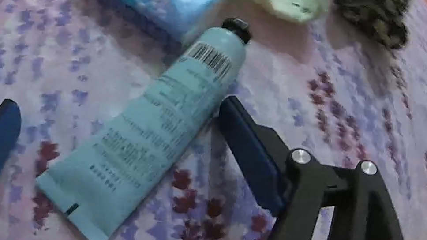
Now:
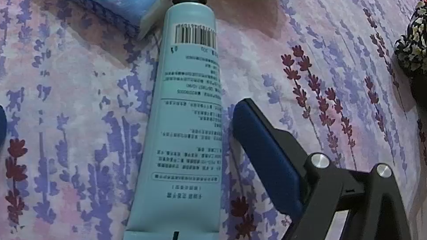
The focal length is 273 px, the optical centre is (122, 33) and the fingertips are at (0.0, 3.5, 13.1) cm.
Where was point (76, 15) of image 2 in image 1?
[116, 24]
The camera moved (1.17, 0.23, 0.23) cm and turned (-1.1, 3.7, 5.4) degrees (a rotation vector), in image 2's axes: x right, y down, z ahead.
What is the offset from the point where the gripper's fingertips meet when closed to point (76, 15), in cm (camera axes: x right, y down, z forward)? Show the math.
Match in image 1: (116, 24)
Lens distortion: small
With the camera's turn undone = (116, 24) rotated by (1.1, -3.7, -5.4) degrees = (97, 20)
Disparity in x = 97 - 76 = 21 px
Pixels from centre = 97 - 122 = -25 px
Depth = (focal length × move right - pixels from centre × move ahead) / disparity = (273 × 1.17 - (-25) × 0.23) / 21 = (319.41 - (-5.75)) / 21 = 325.16 / 21 = 15.5 cm
Right of the camera = (x - centre x) × depth / focal length = (76 - 122) × 15.5 / 273 = -2.6 cm
Down from the camera = (y - centre y) × depth / focal length = (15 - 33) × 15.5 / 273 = -1.0 cm
From the fingertips = (right, down, depth) - fingertips = (-2.6, -1.0, 15.5) - (0.0, 3.5, 13.1) = (-2.6, -4.5, 2.4) cm
Would the fingertips close on that exact spot? no
